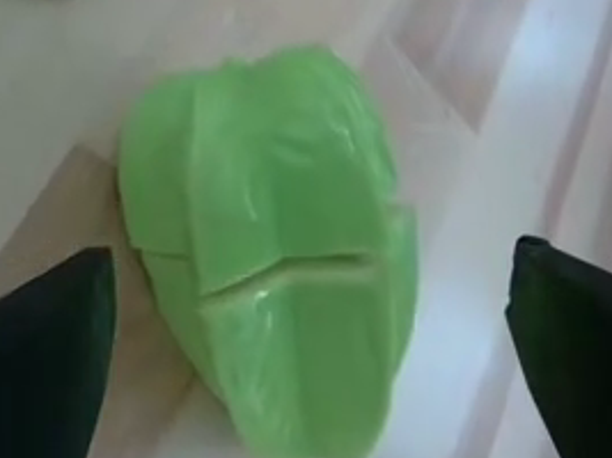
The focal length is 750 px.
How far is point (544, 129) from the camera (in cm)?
22.3
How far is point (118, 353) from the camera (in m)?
0.134
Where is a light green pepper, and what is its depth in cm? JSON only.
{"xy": [278, 278], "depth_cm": 11.4}
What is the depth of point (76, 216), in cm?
13.4
